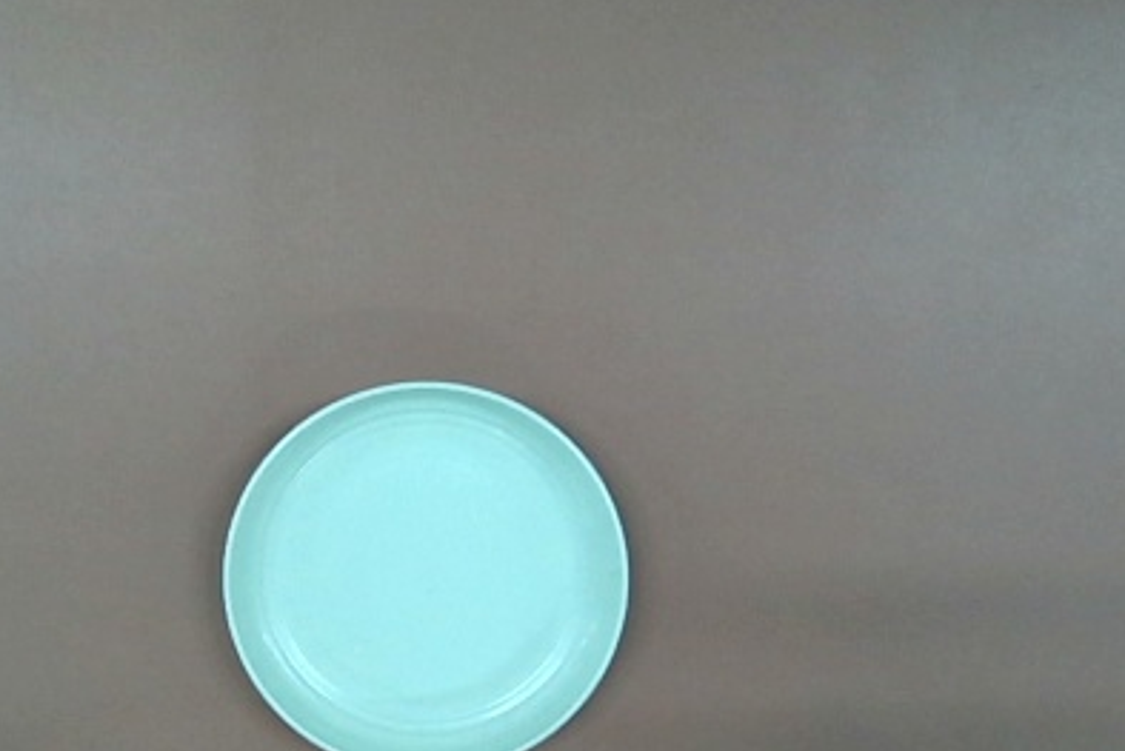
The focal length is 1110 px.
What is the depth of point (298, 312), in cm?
54.3
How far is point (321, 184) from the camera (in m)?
0.533
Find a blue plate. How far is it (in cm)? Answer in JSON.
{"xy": [424, 558], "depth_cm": 56.1}
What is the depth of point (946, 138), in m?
0.531
